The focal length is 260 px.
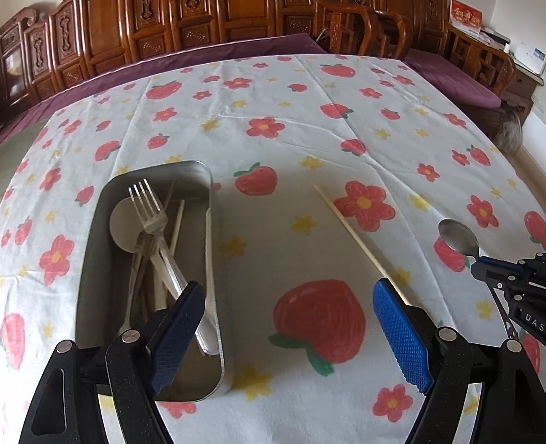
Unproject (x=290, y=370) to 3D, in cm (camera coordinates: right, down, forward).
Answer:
(1.2, 11.8, 18.2)

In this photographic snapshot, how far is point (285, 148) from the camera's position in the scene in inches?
12.99

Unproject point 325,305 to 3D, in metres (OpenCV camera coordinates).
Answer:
(0.045, 0.073, 0.213)

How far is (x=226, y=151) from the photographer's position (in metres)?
0.330

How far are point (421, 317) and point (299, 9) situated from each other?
1318 mm

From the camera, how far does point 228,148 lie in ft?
1.091

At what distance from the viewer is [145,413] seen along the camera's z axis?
4.7 cm

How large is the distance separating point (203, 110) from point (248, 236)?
0.260m

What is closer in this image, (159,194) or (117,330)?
(117,330)

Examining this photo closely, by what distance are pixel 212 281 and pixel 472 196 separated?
1.139 ft

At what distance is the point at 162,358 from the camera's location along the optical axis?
7.5cm

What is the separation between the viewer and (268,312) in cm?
21.1

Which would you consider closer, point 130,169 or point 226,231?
point 226,231

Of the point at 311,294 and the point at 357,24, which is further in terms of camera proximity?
the point at 357,24

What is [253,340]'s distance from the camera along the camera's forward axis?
0.646 feet

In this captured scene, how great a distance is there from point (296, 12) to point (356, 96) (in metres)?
0.896

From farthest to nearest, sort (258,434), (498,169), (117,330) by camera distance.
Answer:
(498,169) > (117,330) > (258,434)

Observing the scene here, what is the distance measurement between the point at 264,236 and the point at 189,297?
0.506 ft

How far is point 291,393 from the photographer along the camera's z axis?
0.170 m

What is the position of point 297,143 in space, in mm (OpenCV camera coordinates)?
(33, -106, 336)

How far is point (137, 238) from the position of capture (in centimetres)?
23.1

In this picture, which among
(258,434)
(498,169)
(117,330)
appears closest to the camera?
(258,434)

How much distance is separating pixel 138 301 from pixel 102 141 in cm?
32.5
